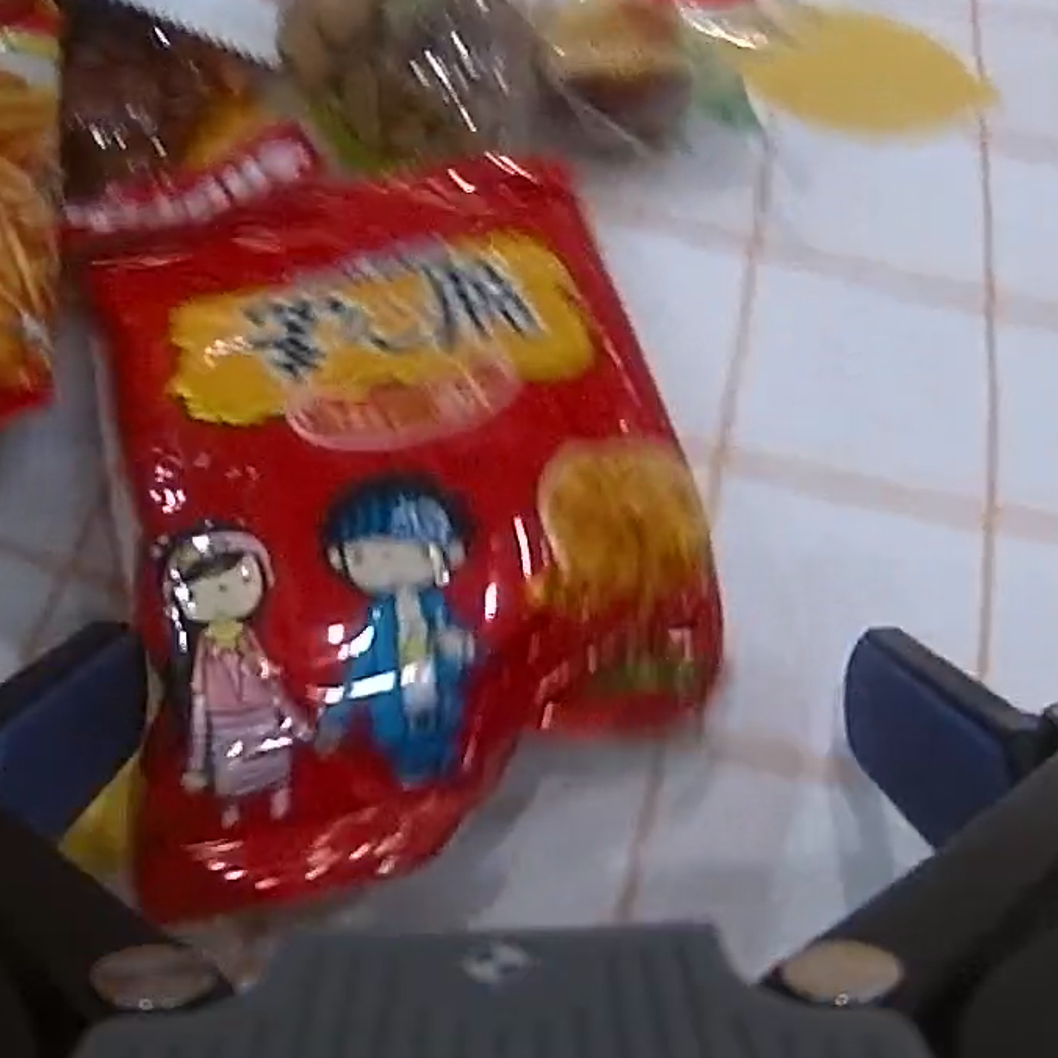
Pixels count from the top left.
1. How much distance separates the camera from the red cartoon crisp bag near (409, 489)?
~13.6 cm
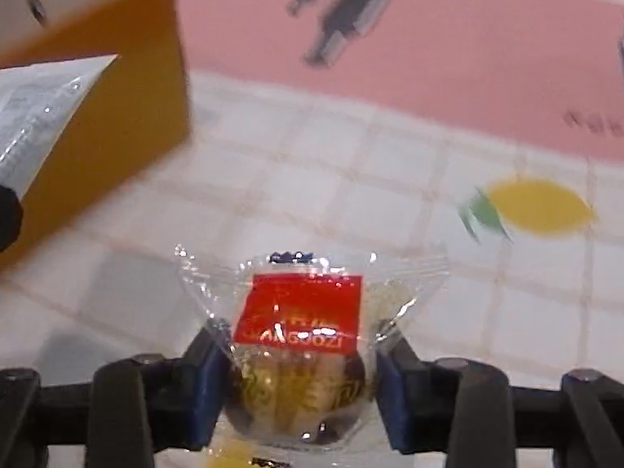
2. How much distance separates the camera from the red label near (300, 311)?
~11.8 cm
